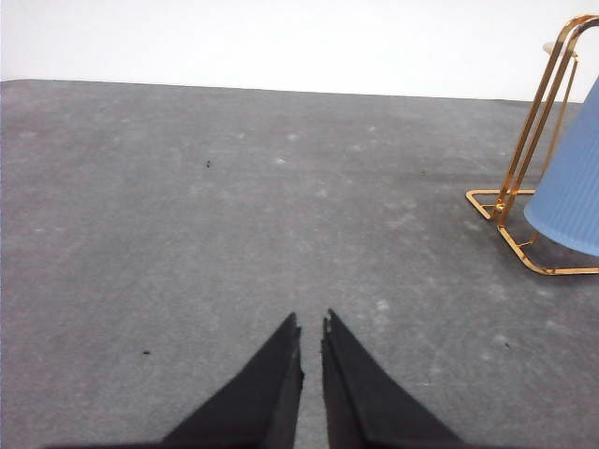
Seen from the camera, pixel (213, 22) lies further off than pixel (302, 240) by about 11 inches.
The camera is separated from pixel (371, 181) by 18 inches.
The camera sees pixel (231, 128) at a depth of 22 inches.
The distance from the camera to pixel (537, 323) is 11 inches.
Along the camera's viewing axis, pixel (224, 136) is 21 inches out.
